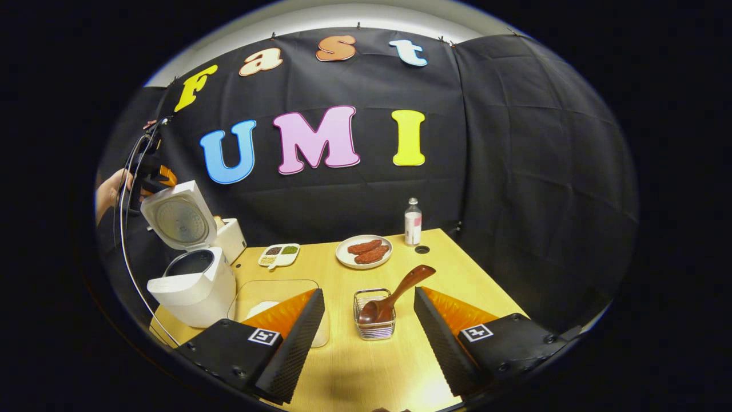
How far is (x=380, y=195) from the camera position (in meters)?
0.840

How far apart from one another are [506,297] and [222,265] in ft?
2.558

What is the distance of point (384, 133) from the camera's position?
767 mm

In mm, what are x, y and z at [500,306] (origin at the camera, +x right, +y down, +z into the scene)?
(322, 264, 296)

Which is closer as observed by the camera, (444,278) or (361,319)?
(361,319)

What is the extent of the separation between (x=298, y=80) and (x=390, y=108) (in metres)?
0.472

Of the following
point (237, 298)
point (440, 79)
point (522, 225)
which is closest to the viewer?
point (237, 298)

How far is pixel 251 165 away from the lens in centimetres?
68.6

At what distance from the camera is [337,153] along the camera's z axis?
2.449 feet

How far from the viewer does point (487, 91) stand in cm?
61.8

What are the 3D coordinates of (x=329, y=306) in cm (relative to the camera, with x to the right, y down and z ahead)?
(-9.6, 27.4, 39.6)

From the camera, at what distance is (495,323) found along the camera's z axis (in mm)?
59

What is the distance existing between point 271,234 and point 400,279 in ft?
2.132

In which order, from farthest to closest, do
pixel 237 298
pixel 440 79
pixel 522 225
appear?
pixel 440 79, pixel 522 225, pixel 237 298

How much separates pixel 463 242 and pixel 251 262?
1.116 metres

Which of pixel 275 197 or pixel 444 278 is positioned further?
pixel 275 197

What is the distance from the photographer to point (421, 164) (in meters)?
0.846

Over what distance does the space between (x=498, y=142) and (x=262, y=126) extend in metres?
1.119

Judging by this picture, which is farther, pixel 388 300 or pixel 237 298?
pixel 237 298

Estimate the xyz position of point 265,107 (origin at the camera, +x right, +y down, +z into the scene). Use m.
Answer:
(-0.461, -0.527, 0.607)

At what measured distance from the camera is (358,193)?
819mm

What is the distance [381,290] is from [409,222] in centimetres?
34.9

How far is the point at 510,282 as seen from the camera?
652 millimetres
